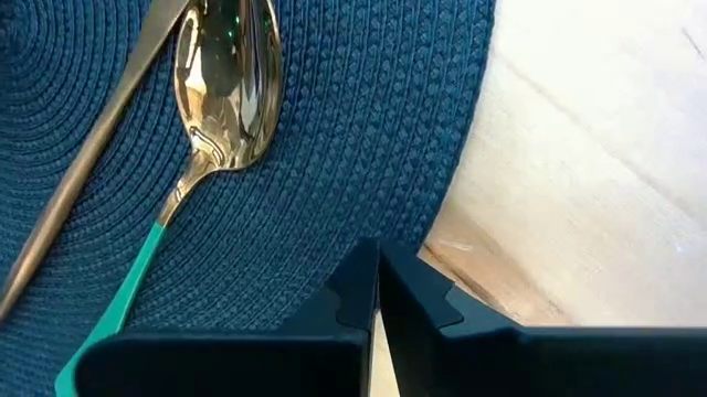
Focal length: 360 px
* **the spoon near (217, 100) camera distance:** 12.3 centimetres
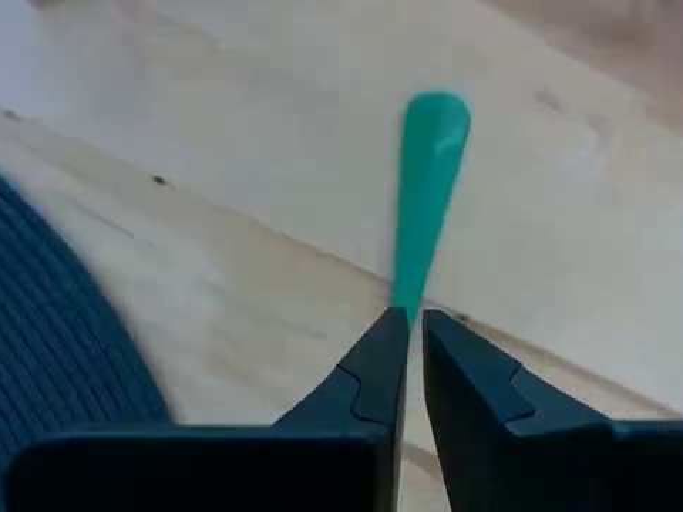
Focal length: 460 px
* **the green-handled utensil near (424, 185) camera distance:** 14.5 centimetres
